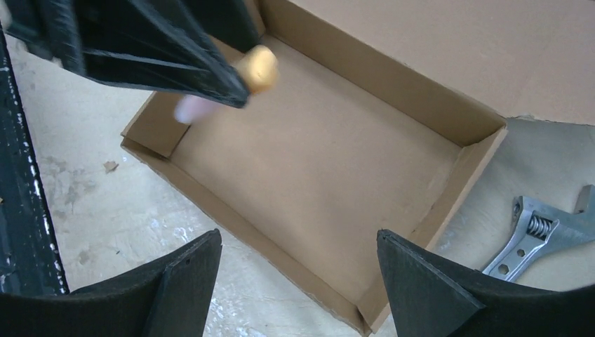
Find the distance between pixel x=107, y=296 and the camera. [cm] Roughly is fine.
Pixel x=107, y=296 sits about 6 cm away.
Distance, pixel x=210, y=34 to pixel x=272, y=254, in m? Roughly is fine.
Somewhere around 0.17 m.
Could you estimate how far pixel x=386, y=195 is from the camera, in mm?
Somewhere near 286 mm.
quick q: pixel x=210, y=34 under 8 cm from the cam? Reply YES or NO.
NO
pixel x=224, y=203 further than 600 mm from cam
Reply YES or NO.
NO
